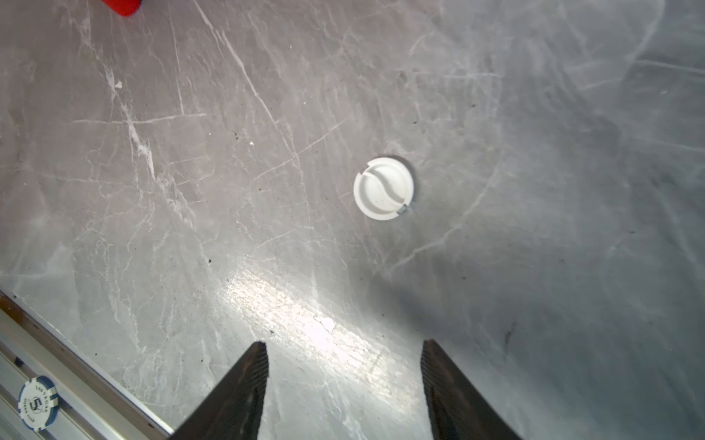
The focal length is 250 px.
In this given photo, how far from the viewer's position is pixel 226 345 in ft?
0.575

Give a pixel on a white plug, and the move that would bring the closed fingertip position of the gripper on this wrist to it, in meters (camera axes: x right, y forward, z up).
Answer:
(383, 188), offset (0.023, 0.060, 0.066)

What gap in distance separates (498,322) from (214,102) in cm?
23.7

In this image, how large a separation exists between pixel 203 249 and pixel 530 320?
0.216 metres

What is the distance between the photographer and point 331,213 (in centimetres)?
16.6

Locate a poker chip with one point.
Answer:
(37, 403)

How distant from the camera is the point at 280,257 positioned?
6.72 inches

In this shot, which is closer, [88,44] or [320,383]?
[320,383]

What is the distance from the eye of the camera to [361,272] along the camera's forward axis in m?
0.159

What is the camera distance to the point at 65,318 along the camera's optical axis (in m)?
0.206

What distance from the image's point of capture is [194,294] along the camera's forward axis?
183mm

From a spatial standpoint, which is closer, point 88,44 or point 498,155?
point 498,155

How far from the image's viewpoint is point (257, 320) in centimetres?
17.2

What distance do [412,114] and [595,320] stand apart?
0.147 metres

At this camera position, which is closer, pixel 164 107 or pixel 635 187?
pixel 635 187

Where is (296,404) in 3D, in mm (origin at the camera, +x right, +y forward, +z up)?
(-32, 163, -116)

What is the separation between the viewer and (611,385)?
0.426 ft

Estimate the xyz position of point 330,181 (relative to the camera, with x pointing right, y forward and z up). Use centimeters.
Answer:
(-1.0, 16.7, 2.1)

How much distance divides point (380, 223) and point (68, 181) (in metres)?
0.270
